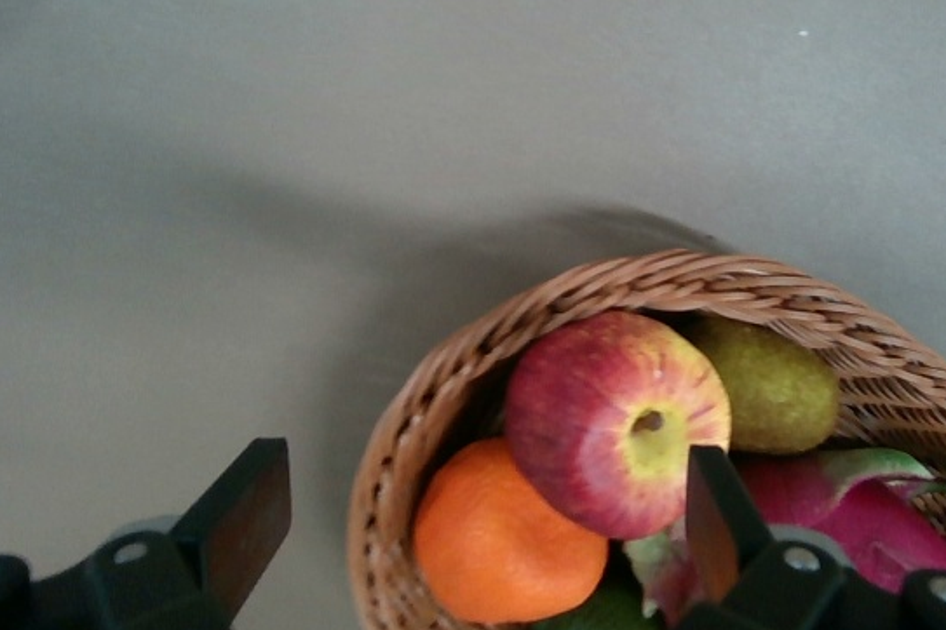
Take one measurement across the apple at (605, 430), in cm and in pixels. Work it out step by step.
Real span ≈ 6.6 cm
Edge pixels: (554, 507), (673, 331)
Span in the image = √((673 − 554)² + (507 − 331)²) = 212 px
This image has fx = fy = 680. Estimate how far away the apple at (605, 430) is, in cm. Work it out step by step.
Distance from the camera = focal length × real span / span in the image = 680 × 6.6 / 212 = 21.2 cm
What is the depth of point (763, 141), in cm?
28.7
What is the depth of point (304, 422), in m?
0.310
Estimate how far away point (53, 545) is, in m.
0.320
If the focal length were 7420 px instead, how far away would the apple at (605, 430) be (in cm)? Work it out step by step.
Distance from the camera = focal length × real span / span in the image = 7420 × 6.6 / 212 = 231.0 cm
